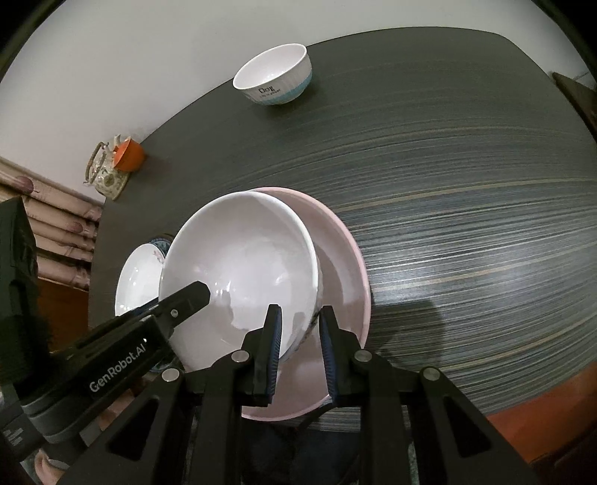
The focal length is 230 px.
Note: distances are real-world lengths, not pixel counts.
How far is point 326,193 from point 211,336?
153 millimetres

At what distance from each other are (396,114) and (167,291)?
268mm

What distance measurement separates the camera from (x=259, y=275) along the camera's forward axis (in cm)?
16.5

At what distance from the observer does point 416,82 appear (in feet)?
0.631

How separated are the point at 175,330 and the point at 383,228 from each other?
0.171 m

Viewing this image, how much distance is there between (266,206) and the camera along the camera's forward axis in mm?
129

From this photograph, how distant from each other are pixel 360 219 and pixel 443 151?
4.27 inches

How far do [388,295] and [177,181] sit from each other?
1.109 ft

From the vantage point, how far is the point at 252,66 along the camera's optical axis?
0.246 metres

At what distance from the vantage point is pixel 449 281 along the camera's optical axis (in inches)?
5.57

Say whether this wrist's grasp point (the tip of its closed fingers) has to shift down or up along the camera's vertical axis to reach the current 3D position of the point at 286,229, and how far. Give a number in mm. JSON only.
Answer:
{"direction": "up", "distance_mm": 52}

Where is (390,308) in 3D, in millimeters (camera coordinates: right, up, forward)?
(68, -38, 156)

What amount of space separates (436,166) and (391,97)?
0.110 meters

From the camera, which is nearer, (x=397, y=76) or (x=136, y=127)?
(x=397, y=76)

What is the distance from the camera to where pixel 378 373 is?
0.211 ft

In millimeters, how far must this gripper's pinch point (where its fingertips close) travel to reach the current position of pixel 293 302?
25

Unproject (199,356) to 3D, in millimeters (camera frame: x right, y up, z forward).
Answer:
(-65, -67, 133)

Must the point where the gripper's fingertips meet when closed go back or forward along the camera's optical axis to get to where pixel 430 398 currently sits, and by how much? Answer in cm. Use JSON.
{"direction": "back", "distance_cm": 7.9}

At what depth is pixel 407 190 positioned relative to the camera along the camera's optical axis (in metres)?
0.171

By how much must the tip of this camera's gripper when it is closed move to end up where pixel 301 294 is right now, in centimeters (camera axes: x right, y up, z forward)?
(0.1, 1.2, 1.8)

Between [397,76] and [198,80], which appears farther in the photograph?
[198,80]

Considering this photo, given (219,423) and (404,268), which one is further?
(404,268)

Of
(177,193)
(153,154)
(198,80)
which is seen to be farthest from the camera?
(153,154)

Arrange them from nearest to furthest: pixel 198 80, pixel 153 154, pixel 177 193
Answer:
pixel 177 193 → pixel 198 80 → pixel 153 154

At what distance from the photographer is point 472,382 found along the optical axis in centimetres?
11.2

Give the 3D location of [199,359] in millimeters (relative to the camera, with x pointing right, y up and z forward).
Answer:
(-65, -68, 130)

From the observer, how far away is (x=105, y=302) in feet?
1.137
